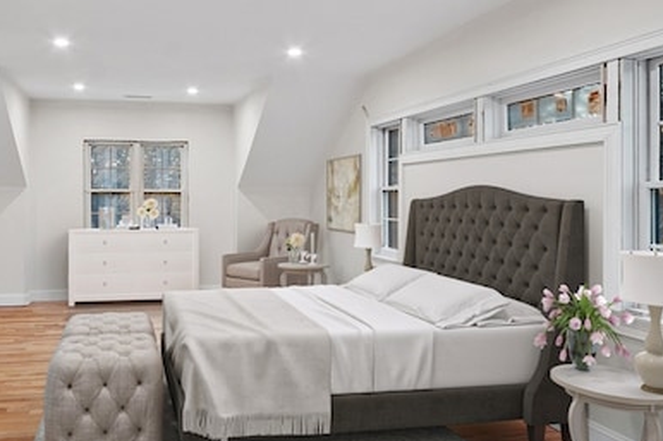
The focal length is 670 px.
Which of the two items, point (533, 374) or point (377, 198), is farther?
point (377, 198)

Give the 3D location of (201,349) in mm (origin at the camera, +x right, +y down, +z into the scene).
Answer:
(-610, 601, 3140)

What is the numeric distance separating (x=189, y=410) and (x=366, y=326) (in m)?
0.98

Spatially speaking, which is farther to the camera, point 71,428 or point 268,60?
point 268,60

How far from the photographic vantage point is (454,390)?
3.47 m

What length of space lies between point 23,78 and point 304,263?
3304mm

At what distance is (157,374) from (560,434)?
2.11m

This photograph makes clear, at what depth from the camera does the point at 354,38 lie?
4.99 metres

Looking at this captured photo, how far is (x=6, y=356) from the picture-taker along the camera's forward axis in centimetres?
507

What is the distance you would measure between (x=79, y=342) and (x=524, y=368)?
2311 mm

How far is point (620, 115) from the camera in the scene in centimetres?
336

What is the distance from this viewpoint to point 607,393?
278 cm

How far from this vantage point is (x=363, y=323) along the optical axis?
3.57 metres

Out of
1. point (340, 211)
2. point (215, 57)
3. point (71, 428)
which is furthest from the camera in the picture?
point (340, 211)

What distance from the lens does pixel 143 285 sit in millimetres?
7602

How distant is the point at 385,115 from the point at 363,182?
0.78 m

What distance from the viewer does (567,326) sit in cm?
308

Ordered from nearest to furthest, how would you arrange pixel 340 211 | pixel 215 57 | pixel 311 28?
pixel 311 28 → pixel 215 57 → pixel 340 211

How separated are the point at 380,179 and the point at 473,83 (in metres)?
1.98

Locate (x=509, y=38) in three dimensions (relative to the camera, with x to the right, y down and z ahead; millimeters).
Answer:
(1083, -1119, 4164)

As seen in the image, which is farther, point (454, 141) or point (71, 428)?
point (454, 141)

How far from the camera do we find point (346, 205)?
6.95 metres

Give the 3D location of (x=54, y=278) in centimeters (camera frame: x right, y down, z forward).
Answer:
(-328, 70, 773)
